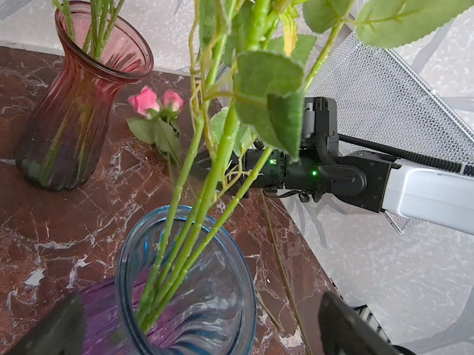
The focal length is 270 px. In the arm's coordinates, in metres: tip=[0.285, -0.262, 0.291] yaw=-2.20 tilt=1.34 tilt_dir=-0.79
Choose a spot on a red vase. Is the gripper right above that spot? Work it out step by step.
Red vase: pixel (60, 146)
Going straight down, the gripper lands at: (124, 351)
Offset right in the picture ≈ -0.074 m
Offset up in the picture ≈ 0.215 m
Picture right, in the arm's axes = (cos(yaw), sin(yaw)) = (cos(-2.20), sin(-2.20)) = (-0.589, -0.808)
Picture up, in the arm's axes = (-sin(yaw), cos(yaw)) = (0.808, -0.589)
Move = offset right * picture right + offset up * picture up = -0.074 * (-0.589, -0.808) + 0.215 * (0.808, -0.589) = (0.217, -0.067) m
New position = tip + move = (0.285, -0.262) + (0.217, -0.067) = (0.502, -0.329) m
Distance to move = sqrt(0.217^2 + (-0.067)^2) = 0.227 m
Lined up (within 0.02 m)? 0.227 >= 0.02, so no
